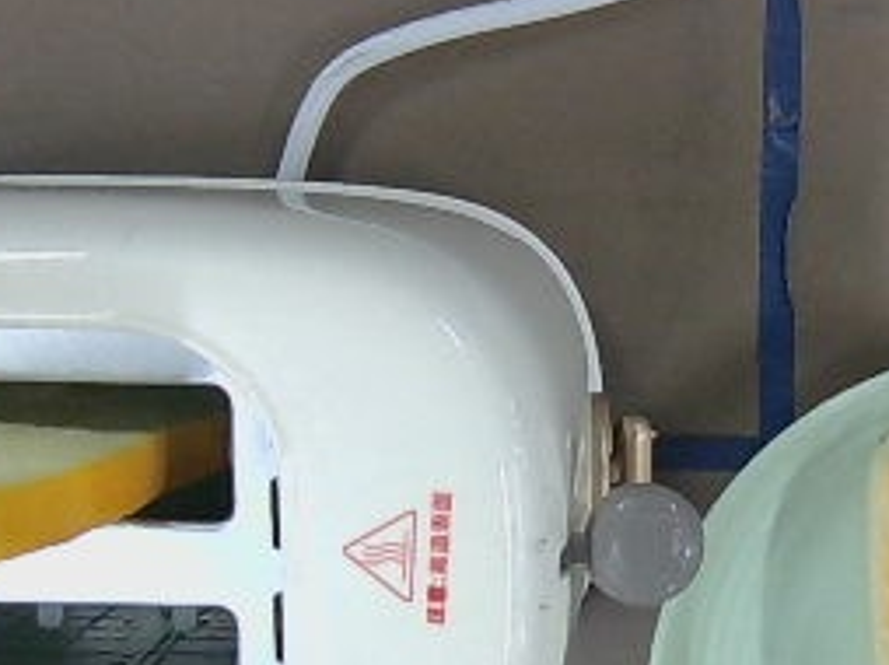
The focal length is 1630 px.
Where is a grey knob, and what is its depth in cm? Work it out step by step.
Pixel: (642, 530)
Opposite edges: (645, 484), (645, 603)
Size in the image = 603 - 484 = 119 px
True size ≈ 2.3 cm
Distance from the camera = focal length * true size / size in the image = 1630 * 2.3 / 119 = 31.5 cm
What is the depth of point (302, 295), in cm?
28.7
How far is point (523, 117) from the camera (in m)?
0.434
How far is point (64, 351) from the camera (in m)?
0.291
